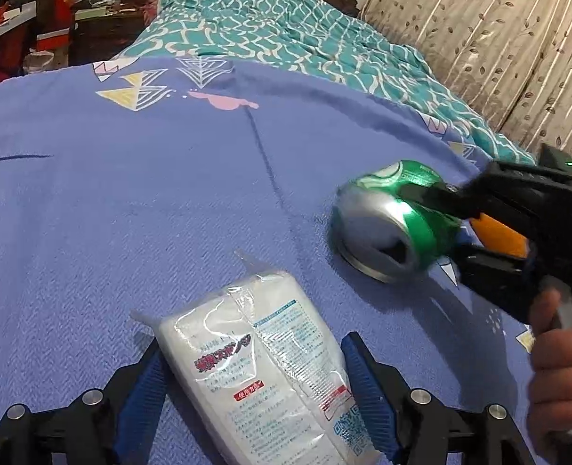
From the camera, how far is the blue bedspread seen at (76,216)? Estimated at 5.6 in.
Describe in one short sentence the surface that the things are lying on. They are lying on a blue cloth that looks like a bedspread.
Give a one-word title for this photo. Packets
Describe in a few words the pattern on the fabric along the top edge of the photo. wavy white and teal pattern
